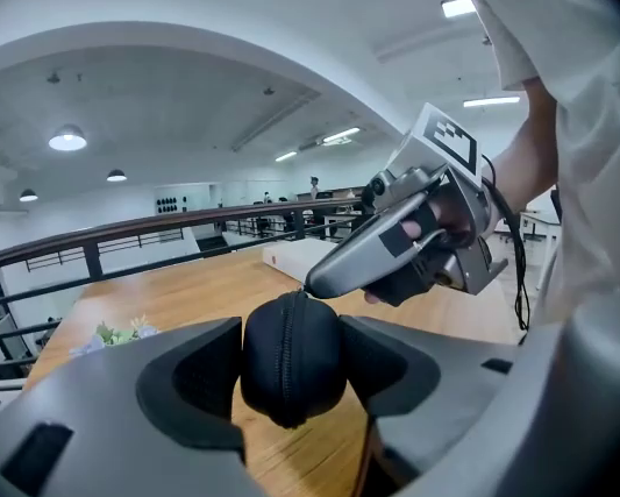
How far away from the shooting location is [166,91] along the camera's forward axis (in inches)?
66.64

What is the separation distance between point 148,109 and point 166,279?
397.4 cm

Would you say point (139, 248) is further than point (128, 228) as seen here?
Yes

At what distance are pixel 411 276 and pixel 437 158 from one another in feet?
0.335

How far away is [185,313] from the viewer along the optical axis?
34.0 centimetres

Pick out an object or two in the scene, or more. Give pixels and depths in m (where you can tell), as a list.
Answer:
- black glasses case (293, 360)
- zipper (287, 331): 0.092 m

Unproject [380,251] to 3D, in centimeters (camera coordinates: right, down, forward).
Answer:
(4.7, 0.3, 11.4)

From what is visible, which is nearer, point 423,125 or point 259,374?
point 259,374

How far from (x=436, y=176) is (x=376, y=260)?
0.266 feet

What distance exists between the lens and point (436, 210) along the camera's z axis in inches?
4.79

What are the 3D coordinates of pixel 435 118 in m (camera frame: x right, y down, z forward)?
(0.108, -0.104, 0.108)

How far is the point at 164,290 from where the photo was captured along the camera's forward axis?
434mm

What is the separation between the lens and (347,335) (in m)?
0.107

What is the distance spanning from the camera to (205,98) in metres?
2.241

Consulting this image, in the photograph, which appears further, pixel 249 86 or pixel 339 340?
pixel 249 86

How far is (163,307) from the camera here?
0.348 meters

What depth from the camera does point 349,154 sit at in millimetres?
5068

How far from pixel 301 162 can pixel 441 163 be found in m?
6.472
